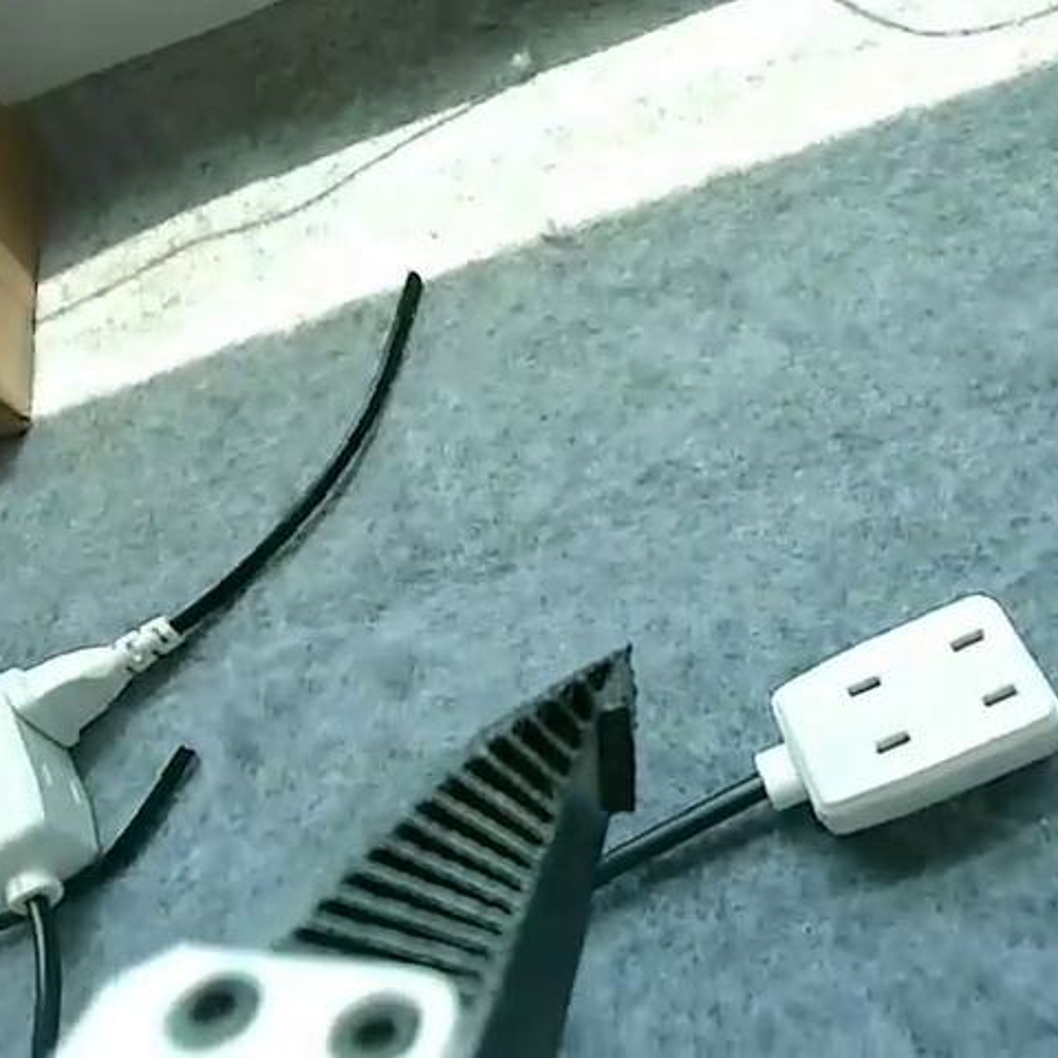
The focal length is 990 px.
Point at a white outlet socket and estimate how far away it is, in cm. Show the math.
Location: (920, 710)
Edges: (793, 768), (1036, 663)
Apparent size = √((1036 - 793)² + (768 - 663)²) = 265 px
Actual size ≈ 5.0 cm
Distance = focal length · actual size / apparent size = 990 · 5.0 / 265 = 18.7 cm
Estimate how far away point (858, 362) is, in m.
0.251
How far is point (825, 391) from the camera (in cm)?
24.9
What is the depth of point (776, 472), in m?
0.241
